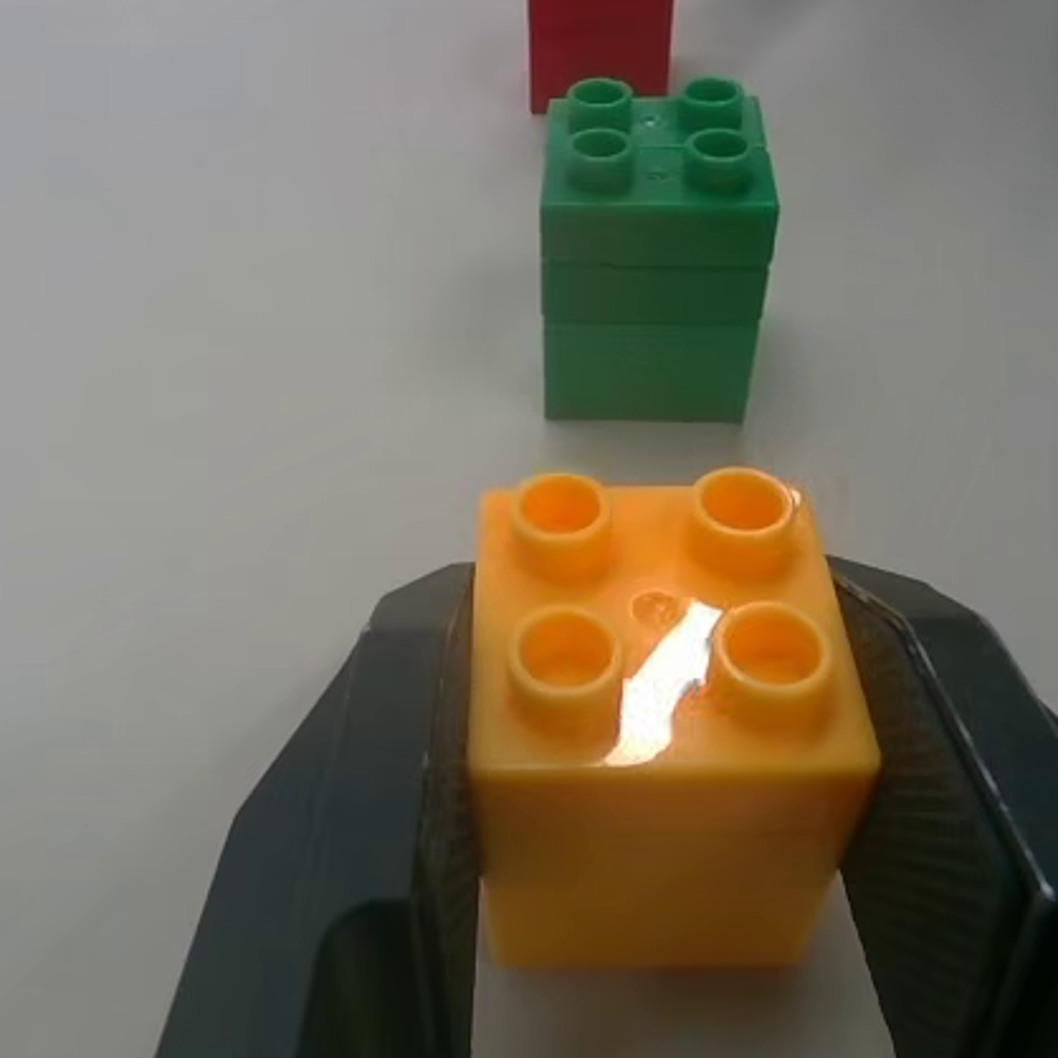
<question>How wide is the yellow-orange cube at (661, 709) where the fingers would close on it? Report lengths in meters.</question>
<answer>0.031 m</answer>
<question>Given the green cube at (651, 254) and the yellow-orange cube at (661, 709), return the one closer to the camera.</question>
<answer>the yellow-orange cube</answer>
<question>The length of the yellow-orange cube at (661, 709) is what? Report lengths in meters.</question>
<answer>0.043 m</answer>
